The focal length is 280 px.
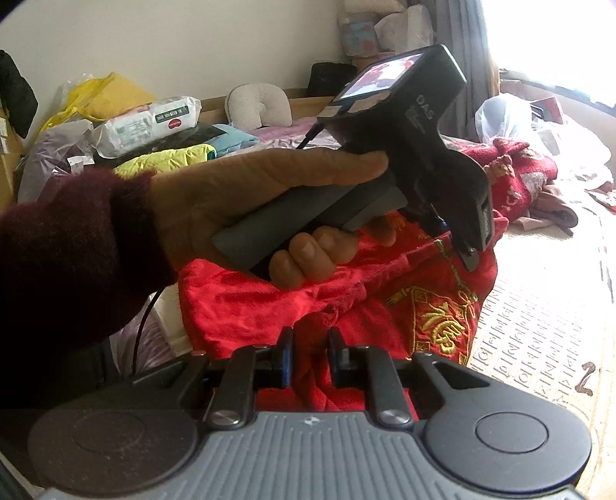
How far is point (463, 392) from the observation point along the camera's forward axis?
6.2cm

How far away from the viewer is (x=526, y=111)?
0.889 m

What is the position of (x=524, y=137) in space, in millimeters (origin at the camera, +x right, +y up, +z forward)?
(937, 560, 905)

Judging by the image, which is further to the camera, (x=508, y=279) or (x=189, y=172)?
(x=508, y=279)

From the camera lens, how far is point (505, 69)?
127.3cm

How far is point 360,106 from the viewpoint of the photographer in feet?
0.455

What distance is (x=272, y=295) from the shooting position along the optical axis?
0.308 metres

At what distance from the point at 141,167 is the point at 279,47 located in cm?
147.3

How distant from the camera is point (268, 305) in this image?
11.73 inches

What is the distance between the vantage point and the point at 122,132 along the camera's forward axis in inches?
30.65

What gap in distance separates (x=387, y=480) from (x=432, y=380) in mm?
38

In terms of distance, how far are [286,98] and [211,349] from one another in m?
1.517

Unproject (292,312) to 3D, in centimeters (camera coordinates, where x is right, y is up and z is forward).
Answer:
(-1.8, -4.8, 28.5)

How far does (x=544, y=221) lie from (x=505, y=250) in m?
0.174

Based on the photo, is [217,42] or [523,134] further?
[217,42]

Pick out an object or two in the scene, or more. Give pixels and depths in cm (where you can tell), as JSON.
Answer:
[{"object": "bright window", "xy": [558, 42]}, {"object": "plain pale wall", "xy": [173, 42], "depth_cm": 104.1}]

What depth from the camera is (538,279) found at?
318 millimetres

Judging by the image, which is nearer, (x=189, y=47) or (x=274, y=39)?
(x=189, y=47)
